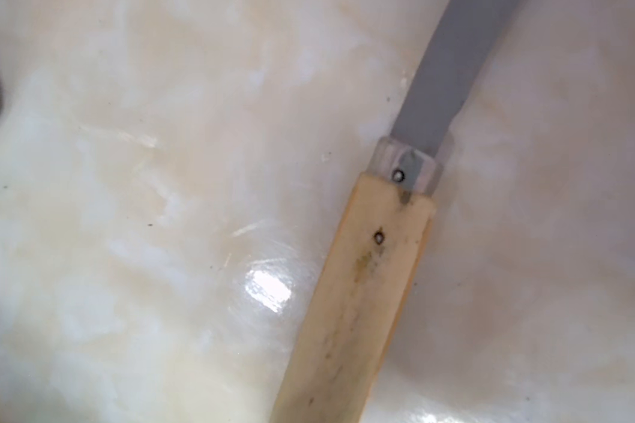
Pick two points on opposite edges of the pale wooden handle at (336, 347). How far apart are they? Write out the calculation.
Physical size ≈ 2.1 cm
Endpoints: (298, 333), (381, 364)
Size in the image = √((381 - 298)² + (364 - 333)²) = 89 px
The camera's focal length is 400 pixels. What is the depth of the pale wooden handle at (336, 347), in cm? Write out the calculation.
Depth = focal length · physical size / size in the image = 400 · 2.1 / 89 = 9.4 cm
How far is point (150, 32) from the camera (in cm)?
11.3
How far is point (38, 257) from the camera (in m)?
0.13
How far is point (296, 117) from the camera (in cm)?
10.9
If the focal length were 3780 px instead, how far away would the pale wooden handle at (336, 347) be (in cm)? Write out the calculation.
Depth = focal length · physical size / size in the image = 3780 · 2.1 / 89 = 89.2 cm
